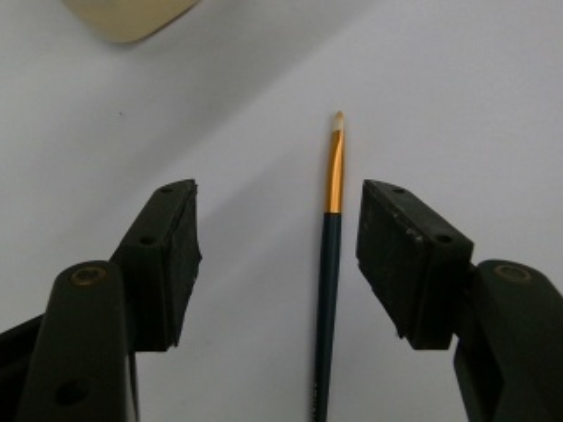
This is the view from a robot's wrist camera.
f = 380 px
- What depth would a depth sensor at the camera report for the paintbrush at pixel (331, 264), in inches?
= 6.4
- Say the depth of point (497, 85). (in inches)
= 6.8
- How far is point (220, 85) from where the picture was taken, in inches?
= 6.5
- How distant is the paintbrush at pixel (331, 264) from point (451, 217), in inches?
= 2.2
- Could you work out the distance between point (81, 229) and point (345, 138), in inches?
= 4.7
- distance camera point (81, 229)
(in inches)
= 6.2
